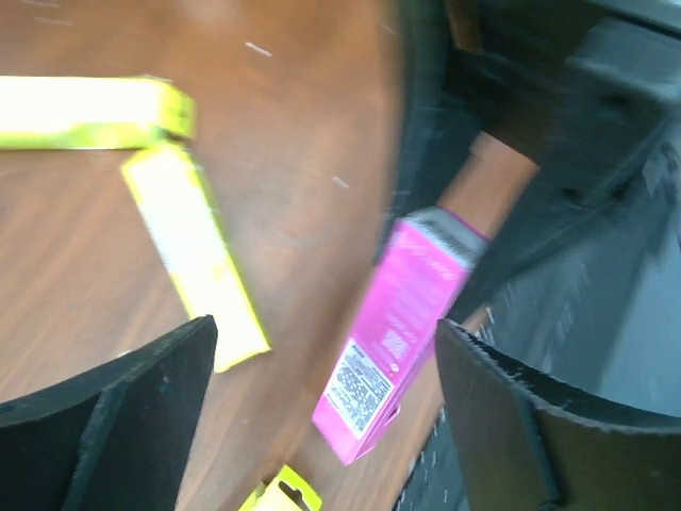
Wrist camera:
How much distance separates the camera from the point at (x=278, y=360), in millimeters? It's about 316mm away.
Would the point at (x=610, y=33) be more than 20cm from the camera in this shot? no
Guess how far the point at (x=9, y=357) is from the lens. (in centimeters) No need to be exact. Roughly 29cm from the viewpoint.
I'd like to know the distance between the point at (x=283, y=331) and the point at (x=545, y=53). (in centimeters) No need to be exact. Roughly 26cm.
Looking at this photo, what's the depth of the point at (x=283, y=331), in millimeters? I'd say 321mm.
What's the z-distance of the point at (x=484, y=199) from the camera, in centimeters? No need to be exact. Approximately 37cm.
